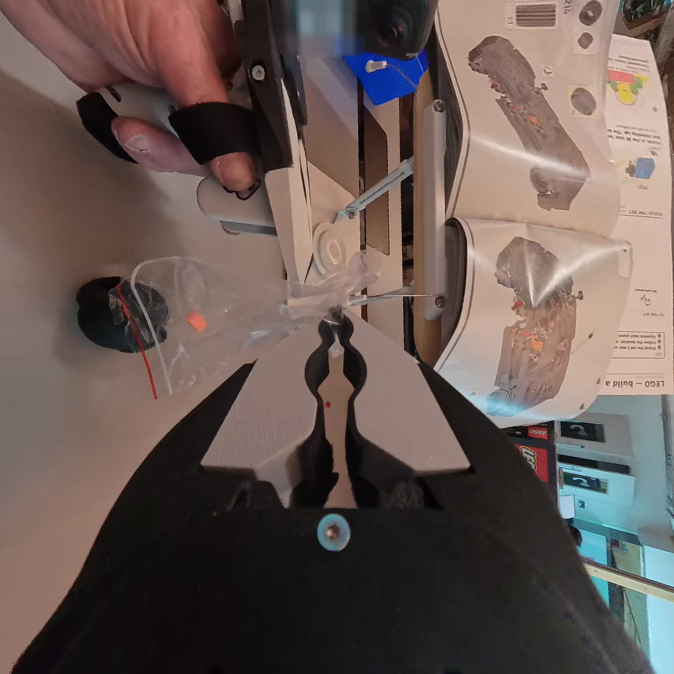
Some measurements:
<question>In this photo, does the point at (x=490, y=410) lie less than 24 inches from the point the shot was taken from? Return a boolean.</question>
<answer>True</answer>
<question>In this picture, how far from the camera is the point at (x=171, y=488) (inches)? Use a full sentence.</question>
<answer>From the look of it, the point at (x=171, y=488) is 2.3 inches from the camera.</answer>
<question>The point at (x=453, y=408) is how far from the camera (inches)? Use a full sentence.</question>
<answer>The distance between the lens and the point at (x=453, y=408) is 3.1 inches.</answer>
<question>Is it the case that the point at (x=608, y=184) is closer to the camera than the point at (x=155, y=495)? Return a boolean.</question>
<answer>False</answer>
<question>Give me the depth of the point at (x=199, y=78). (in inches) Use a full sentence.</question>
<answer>The range from the camera to the point at (x=199, y=78) is 4.9 inches.</answer>
